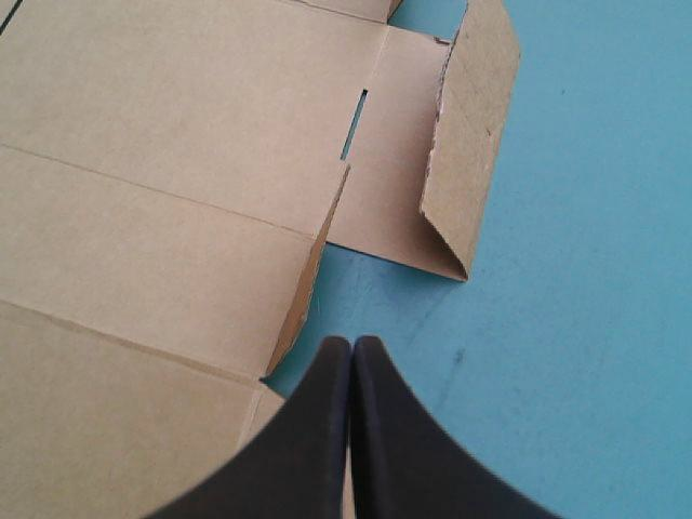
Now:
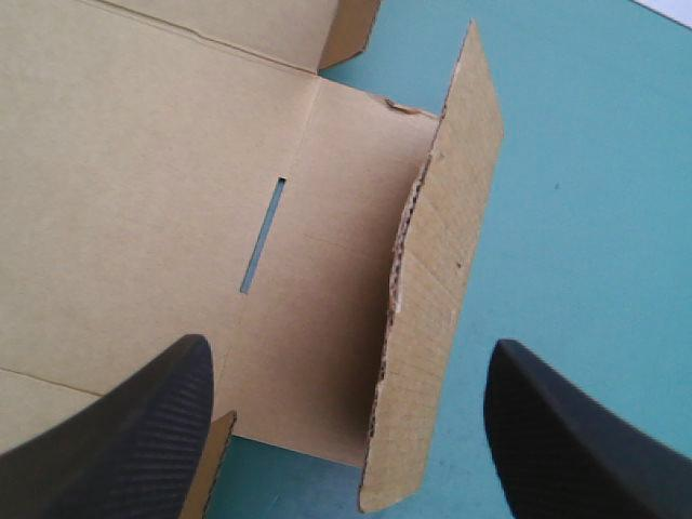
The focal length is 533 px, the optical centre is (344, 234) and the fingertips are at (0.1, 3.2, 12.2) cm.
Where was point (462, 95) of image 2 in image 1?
[479, 1]
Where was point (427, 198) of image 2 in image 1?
[459, 58]
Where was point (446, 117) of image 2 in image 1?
[468, 11]
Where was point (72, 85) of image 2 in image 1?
[230, 39]
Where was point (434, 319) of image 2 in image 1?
[469, 152]
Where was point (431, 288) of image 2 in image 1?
[467, 127]
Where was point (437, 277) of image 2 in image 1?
[470, 124]
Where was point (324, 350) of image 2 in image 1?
[398, 196]
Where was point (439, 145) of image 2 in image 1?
[465, 27]
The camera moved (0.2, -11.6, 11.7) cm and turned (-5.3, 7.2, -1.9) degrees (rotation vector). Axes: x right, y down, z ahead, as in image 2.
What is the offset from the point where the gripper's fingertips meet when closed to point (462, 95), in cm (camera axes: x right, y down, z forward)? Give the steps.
Same point in image 1: (479, 1)
Lens distortion: small
With the camera's turn undone = (479, 1) rotated by (5.3, -7.2, 1.9) degrees = (423, -50)
Disparity in y = -50 - 95 = -145 px
Pixels from centre = -50 - 234 = -284 px
Depth = (focal length · move down - pixels from centre · move ahead) / disparity = (533 · (-11.6) - (-284) · 11.7) / (-145) = (-6182.8 - (-3322.8)) / (-145) = -2860 / (-145) = 19.7 cm
Right of the camera = (x - centre x) · depth / focal length = (462 - 344) · 19.7 / 533 = 4.4 cm
Down from the camera = (y - centre y) · depth / focal length = (95 - 234) · 19.7 / 533 = -5.1 cm
Offset = (right, down, depth) - fingertips = (4.4, -5.1, 19.7) - (0.1, 3.2, 12.2) = (4.3, -8.3, 7.5) cm
Would the fingertips close on that exact spot? no
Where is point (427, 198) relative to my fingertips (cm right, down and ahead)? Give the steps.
Same point in image 1: (459, 58)
Lens distortion: small
With the camera's turn undone = (459, 58) rotated by (5.3, -7.2, 1.9) degrees = (400, 8)
Disparity in y = 8 - 198 = -190 px
Pixels from centre = 8 - 234 = -226 px
Depth = (focal length · move down - pixels from centre · move ahead) / disparity = (533 · (-11.6) - (-226) · 11.7) / (-190) = (-6182.8 - (-2644.2)) / (-190) = -3538.6 / (-190) = 18.6 cm
Right of the camera = (x - centre x) · depth / focal length = (427 - 344) · 18.6 / 533 = 2.9 cm
Down from the camera = (y - centre y) · depth / focal length = (198 - 234) · 18.6 / 533 = -1.3 cm
Offset = (right, down, depth) - fingertips = (2.9, -1.3, 18.6) - (0.1, 3.2, 12.2) = (2.8, -4.5, 6.4) cm
Would the fingertips close on that exact spot? no
